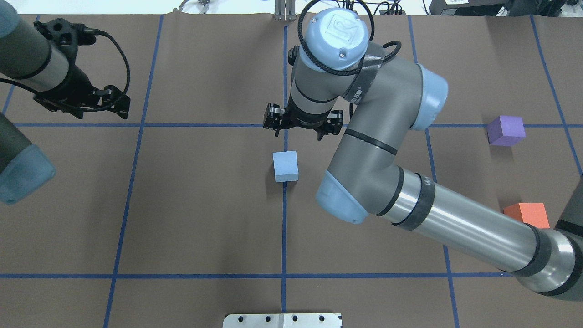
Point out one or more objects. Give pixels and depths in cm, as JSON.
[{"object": "aluminium frame post", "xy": [284, 10], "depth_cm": 99.2}, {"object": "purple foam block", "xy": [506, 131], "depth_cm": 83.4}]
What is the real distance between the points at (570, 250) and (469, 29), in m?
0.828
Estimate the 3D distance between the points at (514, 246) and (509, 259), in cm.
2.1
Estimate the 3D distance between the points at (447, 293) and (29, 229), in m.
1.028
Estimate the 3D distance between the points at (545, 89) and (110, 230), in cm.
127.6
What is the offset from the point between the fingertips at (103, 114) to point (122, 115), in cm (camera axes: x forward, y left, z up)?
-2.1, -5.0, -0.4
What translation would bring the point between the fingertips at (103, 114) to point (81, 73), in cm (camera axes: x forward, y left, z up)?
-12.7, -3.8, 4.9
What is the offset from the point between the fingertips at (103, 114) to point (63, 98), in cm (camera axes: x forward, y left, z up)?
-14.4, -2.1, 0.3
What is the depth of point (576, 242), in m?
0.448
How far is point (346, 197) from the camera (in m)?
0.405
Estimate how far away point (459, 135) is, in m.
0.896
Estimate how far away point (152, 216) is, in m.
0.803
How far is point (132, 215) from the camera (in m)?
0.802
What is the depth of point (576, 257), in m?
0.434
